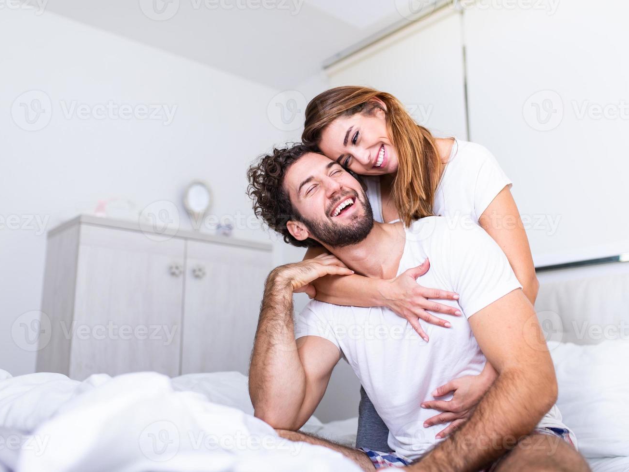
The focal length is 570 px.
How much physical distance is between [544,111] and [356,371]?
1.67m

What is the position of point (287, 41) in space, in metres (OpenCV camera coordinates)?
(-0.17, -1.21, 3.57)

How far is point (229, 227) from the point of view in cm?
356

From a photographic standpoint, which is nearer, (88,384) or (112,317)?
(88,384)

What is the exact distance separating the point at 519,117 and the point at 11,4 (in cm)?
275

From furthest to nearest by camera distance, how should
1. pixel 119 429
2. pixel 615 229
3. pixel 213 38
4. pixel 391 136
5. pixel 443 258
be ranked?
pixel 213 38, pixel 615 229, pixel 391 136, pixel 443 258, pixel 119 429

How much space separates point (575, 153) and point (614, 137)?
0.17 meters

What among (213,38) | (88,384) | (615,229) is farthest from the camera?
(213,38)

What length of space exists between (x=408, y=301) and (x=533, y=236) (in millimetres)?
1298

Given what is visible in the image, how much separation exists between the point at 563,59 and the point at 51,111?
2.67m

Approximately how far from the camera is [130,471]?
78cm

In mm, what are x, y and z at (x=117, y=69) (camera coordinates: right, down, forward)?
(-1202, -1013, 3497)

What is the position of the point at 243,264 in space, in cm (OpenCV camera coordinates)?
(-43, 17, 342)

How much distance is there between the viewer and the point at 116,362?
2784mm

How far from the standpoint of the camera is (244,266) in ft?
11.2

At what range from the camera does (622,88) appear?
2.32 m

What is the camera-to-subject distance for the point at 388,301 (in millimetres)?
1504

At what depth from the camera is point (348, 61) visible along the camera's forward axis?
3721mm

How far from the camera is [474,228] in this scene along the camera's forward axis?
4.79ft

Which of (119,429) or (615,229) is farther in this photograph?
(615,229)

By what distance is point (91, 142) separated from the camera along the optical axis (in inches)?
131

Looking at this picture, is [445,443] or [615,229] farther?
[615,229]

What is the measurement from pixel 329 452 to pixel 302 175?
0.98 metres
